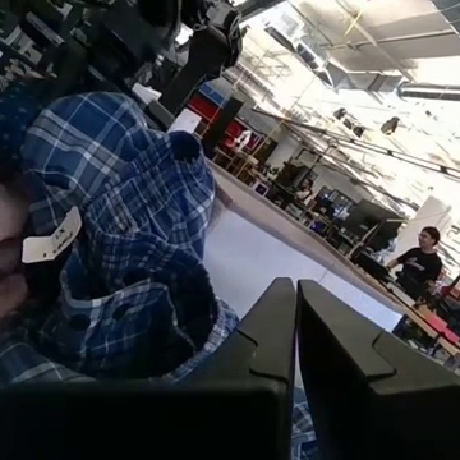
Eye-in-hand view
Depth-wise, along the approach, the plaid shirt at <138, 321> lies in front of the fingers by 10cm.
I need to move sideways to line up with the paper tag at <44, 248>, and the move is 13cm left.
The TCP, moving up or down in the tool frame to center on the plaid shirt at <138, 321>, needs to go 7cm down.
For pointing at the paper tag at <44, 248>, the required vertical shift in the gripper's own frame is down.
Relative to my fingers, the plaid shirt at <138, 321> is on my left.
